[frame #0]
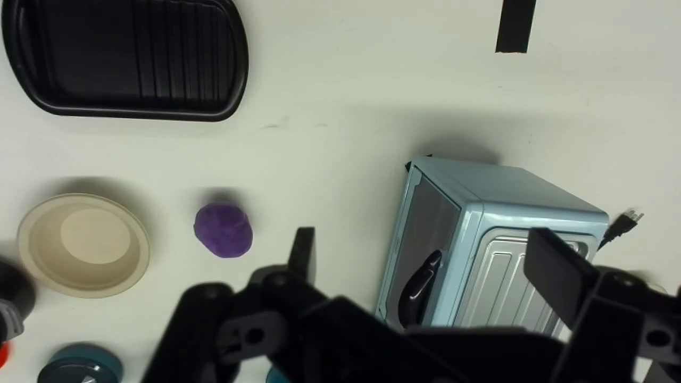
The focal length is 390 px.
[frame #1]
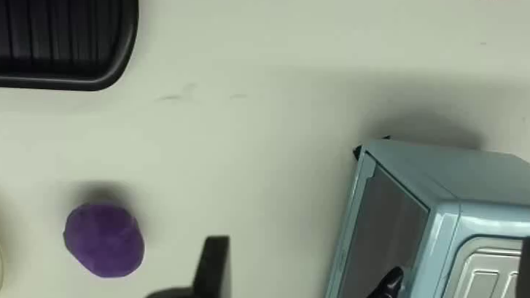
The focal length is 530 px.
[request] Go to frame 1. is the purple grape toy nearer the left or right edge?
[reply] left
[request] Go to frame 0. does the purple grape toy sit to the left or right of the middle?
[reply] left
